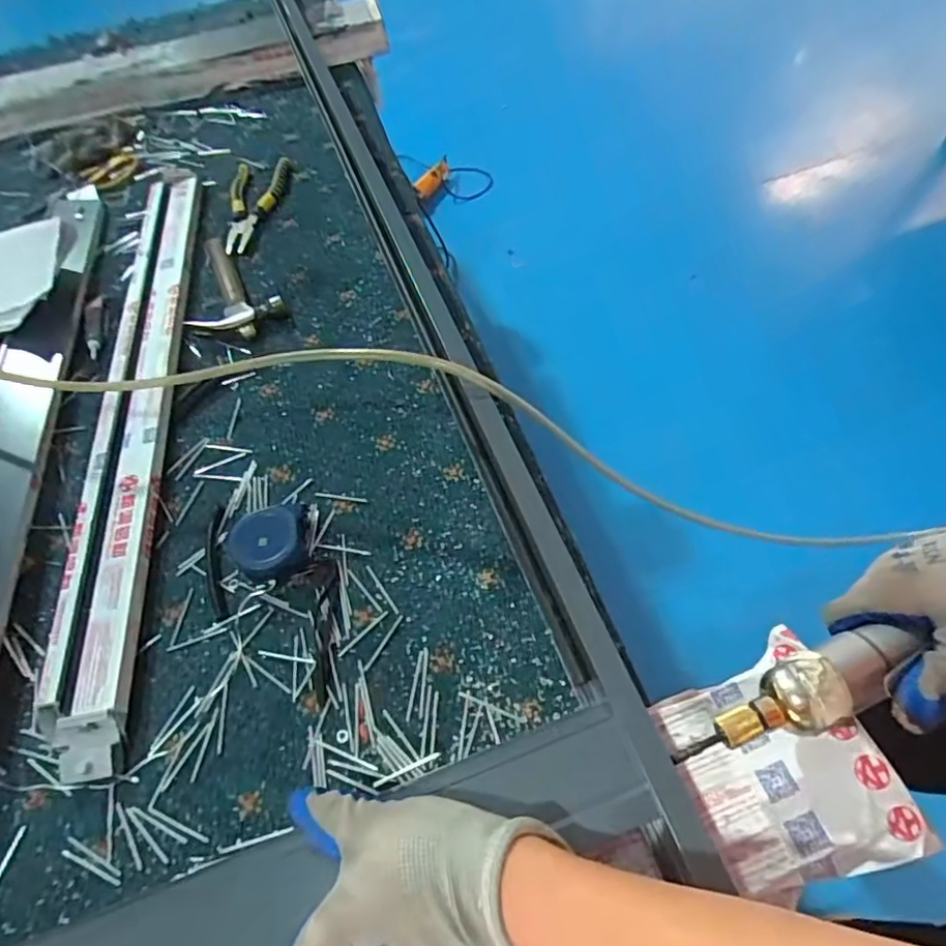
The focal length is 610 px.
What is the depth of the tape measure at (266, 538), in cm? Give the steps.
Opposite edges: (223, 543), (308, 542)
Real span parallel to the image plane ≈ 7.5 cm
Apparent span = √((308 − 223)² + (543 − 542)²) = 85 px
Distance from the camera = focal length × real span ÷ apparent span = 610 × 7.5 ÷ 85 = 53.8 cm
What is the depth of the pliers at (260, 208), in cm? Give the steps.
Opposite edges: (278, 159), (244, 253)
Real span parallel to the image plane ≈ 13.2 cm
Apparent span = √((278 − 244)² + (253 − 159)²) = 100 px
Distance from the camera = focal length × real span ÷ apparent span = 610 × 13.2 ÷ 100 = 80.5 cm
